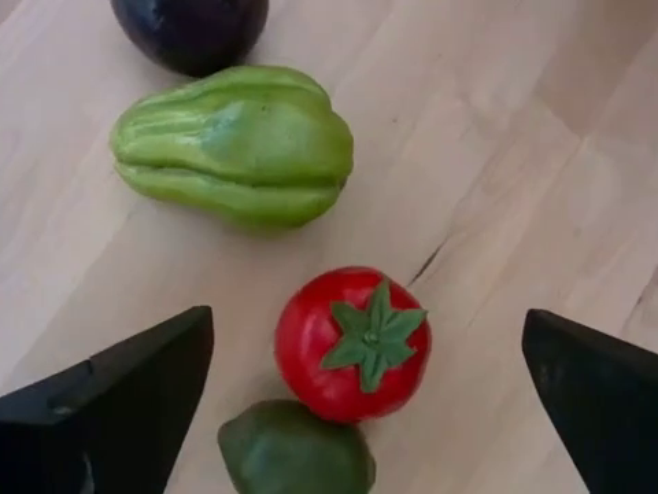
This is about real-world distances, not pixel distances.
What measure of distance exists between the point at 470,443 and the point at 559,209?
0.151 meters

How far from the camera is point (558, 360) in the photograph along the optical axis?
8.7 centimetres

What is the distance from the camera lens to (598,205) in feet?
0.918

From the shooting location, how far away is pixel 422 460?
0.257m

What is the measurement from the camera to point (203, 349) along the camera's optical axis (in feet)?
0.330

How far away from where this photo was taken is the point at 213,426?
226mm

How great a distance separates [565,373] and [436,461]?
0.668ft

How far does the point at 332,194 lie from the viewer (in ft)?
0.619

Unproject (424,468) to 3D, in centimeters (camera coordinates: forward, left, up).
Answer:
(25.7, -5.5, -12.9)

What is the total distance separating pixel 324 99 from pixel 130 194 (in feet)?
0.338

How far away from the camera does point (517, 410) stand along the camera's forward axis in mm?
272

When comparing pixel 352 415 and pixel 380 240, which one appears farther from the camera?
pixel 380 240

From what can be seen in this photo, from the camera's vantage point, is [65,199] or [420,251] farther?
[420,251]

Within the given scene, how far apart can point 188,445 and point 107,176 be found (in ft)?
0.461

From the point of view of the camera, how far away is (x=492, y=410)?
0.267 metres

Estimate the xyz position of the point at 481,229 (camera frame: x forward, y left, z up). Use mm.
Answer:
(260, -88, 10)

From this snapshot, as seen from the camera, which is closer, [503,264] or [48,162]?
[48,162]
